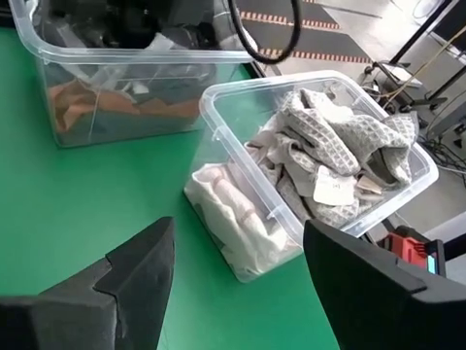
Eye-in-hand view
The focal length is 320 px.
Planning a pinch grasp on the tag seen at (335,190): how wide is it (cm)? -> 2.4 cm.
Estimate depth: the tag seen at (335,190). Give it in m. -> 0.234 m.
